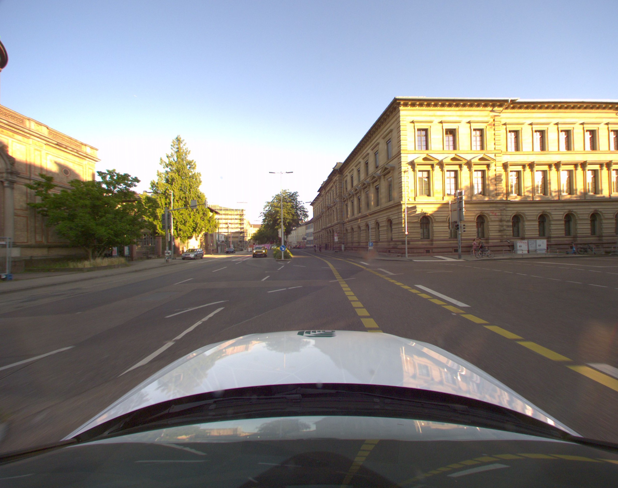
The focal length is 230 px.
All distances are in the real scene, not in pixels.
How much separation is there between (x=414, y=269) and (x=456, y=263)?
634 centimetres

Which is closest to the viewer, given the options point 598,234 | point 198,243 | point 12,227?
point 12,227

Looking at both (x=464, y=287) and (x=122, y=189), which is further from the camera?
(x=122, y=189)

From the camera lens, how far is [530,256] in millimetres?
21227

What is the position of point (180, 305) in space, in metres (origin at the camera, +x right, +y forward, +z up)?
(-3.57, 6.20, -1.65)

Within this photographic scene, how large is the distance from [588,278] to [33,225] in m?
31.8

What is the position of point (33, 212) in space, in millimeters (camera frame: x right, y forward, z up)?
(-19717, 16318, 2110)

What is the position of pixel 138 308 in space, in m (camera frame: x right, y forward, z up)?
(-4.53, 5.99, -1.68)

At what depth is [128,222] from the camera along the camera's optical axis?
18866mm

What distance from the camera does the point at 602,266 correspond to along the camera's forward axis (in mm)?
12992

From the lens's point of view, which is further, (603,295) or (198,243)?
(198,243)

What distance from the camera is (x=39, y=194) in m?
15.7

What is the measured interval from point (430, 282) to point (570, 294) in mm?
3752

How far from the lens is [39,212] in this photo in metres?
15.8

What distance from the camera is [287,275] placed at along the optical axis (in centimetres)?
1178

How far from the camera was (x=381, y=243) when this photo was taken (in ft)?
95.9

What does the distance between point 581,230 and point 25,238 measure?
166 ft

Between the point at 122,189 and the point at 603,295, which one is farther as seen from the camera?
the point at 122,189

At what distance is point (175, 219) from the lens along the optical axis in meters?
35.2

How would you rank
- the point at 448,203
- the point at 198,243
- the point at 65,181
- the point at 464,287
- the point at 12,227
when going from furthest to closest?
1. the point at 198,243
2. the point at 448,203
3. the point at 65,181
4. the point at 12,227
5. the point at 464,287

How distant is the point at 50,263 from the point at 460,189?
120ft

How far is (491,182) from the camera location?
25.0m

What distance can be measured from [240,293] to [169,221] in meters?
20.7
